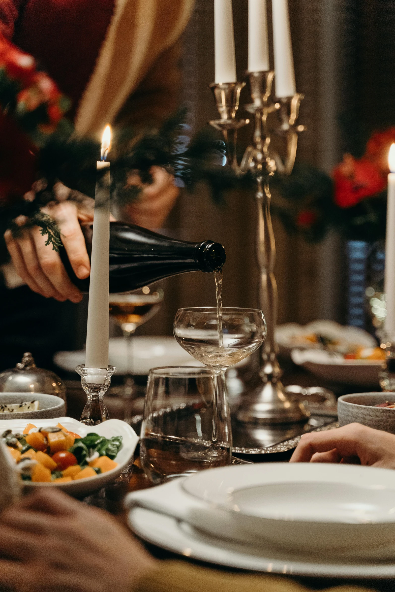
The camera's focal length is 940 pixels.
The distance from the camera to the white dinner plate at (138, 356) is 60.7 inches.
The range from the camera to the stemmed wine glass at (218, 342) is 35.7 inches.
From where the picture was taken, the dark wine bottle is about 39.1 inches away.
From the silver tray at (268, 434) to the white dinner plate at (138, 356) it is 20.5 inches.
Out of the silver tray and point (123, 115), the one further from the camera is point (123, 115).
In this image, the depth of point (261, 415) is roughly 44.2 inches.
